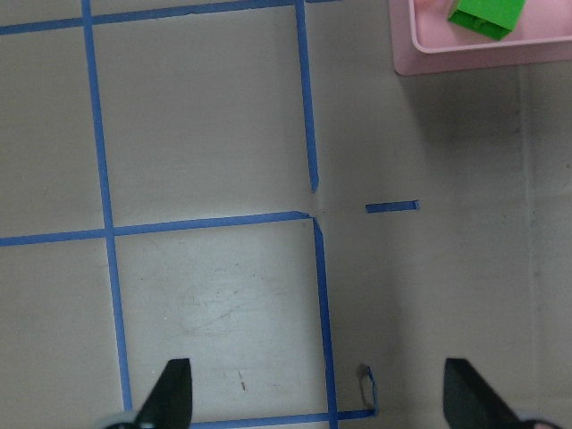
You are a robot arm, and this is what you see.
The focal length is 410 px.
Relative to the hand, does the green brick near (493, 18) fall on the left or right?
Hmm, right.
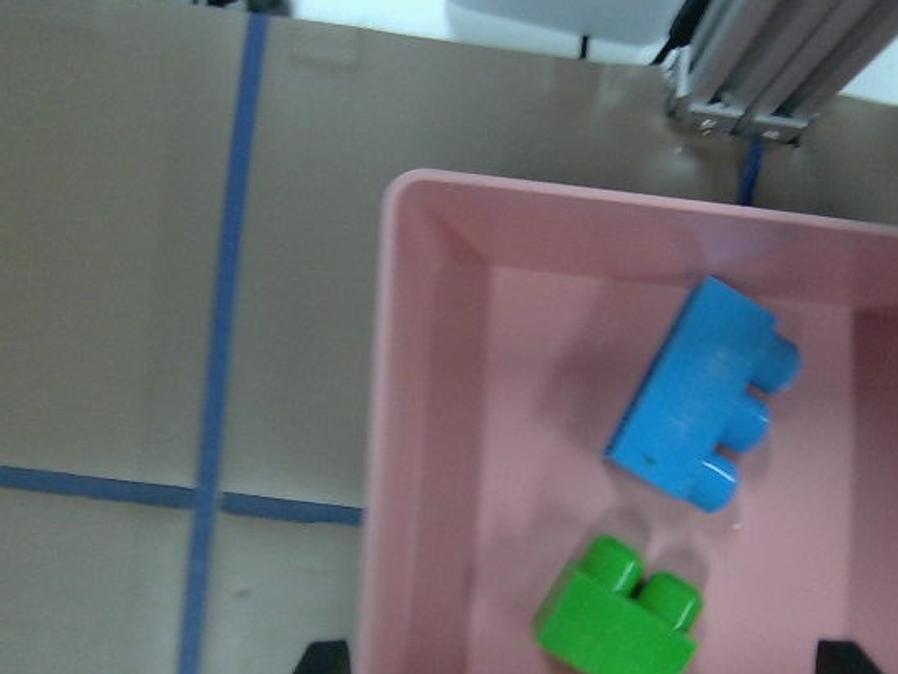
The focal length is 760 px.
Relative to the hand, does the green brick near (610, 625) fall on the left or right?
Hmm, right.
